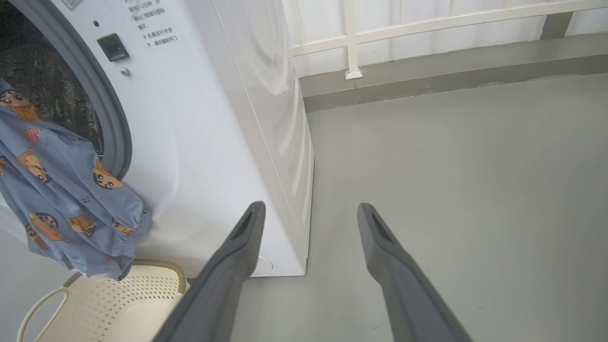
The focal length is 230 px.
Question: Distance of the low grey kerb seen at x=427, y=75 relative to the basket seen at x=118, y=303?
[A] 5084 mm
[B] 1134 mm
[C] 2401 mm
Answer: [B] 1134 mm

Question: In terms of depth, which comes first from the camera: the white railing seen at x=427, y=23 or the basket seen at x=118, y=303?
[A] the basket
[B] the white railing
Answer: [A] the basket

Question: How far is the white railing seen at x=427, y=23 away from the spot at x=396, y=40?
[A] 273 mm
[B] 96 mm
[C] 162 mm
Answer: [C] 162 mm

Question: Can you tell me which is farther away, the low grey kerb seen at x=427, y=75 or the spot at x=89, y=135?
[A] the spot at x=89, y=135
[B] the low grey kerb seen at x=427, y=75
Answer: [B] the low grey kerb seen at x=427, y=75

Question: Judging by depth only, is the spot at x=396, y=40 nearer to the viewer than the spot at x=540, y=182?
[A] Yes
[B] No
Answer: [B] No

